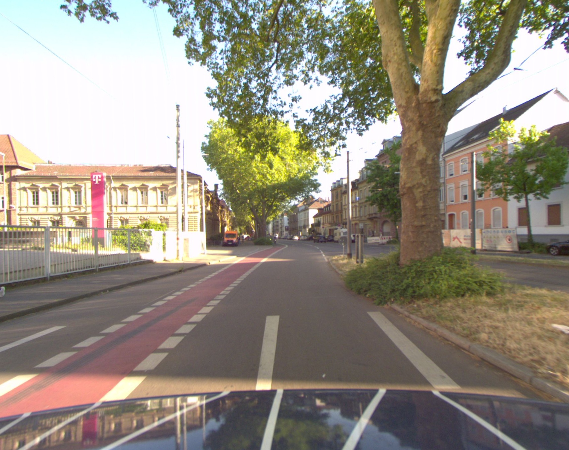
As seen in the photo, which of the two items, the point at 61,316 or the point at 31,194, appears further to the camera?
the point at 31,194

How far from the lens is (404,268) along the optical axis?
24.0 ft

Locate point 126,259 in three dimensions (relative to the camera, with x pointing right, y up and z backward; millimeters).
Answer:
(-8495, -1902, -16032)

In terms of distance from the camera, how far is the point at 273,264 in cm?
1783

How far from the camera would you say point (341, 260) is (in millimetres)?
17152

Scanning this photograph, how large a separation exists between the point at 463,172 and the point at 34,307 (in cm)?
4144

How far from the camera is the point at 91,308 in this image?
7791mm

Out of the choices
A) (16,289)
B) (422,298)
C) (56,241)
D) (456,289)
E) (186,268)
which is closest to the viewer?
(456,289)

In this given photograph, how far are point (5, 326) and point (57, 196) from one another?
43769 millimetres

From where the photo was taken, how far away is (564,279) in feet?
34.6

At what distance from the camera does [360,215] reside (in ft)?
225

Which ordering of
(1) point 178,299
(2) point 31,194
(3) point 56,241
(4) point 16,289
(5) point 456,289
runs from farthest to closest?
(2) point 31,194, (3) point 56,241, (4) point 16,289, (1) point 178,299, (5) point 456,289

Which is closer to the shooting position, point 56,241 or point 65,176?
point 56,241

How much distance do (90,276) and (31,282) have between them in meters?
2.65

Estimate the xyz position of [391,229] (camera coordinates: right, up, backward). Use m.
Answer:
(18.94, -1.00, -54.35)

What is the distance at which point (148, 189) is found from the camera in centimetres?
4290

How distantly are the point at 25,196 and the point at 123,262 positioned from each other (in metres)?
38.0

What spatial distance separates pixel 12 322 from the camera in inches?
253

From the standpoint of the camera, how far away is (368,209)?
6470 centimetres

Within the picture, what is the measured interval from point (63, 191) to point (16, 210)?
6.60 meters

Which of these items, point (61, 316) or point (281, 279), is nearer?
point (61, 316)

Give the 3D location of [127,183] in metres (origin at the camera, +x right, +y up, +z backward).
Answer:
(-22.27, 5.81, -42.61)

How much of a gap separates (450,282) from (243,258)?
18.5 meters
